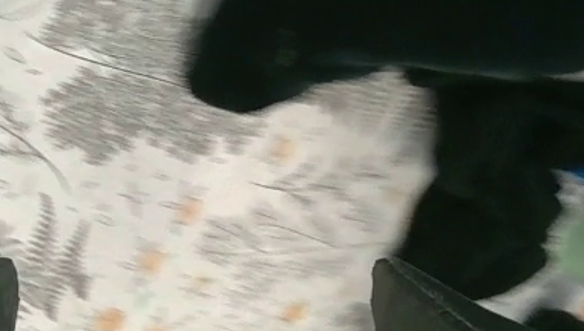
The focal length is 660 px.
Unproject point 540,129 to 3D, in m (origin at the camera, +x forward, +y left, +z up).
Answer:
(0.413, -0.145, 0.021)

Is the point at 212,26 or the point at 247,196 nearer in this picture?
the point at 212,26

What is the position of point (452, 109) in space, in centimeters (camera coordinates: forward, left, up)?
(40.7, -9.4, 3.3)

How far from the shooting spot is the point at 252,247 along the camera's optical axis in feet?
1.29

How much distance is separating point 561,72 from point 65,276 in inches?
9.57

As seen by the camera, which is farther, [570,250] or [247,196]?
[570,250]

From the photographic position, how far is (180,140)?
0.33 m

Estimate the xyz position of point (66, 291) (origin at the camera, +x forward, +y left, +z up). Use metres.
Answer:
(0.328, 0.117, -0.065)

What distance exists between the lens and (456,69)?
27.4 centimetres

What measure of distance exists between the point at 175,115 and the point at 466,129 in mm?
183

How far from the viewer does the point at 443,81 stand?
15.37 inches

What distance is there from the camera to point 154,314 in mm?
373

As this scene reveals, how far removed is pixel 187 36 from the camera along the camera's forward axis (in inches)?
11.88

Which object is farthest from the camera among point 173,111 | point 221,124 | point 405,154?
point 405,154

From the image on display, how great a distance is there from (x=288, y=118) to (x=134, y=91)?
9.6 centimetres

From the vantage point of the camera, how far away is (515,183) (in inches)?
17.25

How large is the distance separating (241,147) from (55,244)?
108 millimetres

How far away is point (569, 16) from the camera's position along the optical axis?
0.25m

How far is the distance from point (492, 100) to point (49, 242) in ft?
0.87

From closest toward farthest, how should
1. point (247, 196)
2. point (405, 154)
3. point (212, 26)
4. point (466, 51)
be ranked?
point (466, 51)
point (212, 26)
point (247, 196)
point (405, 154)

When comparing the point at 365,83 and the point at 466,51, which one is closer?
the point at 466,51

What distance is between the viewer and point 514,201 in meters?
0.45

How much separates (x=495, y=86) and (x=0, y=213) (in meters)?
0.28
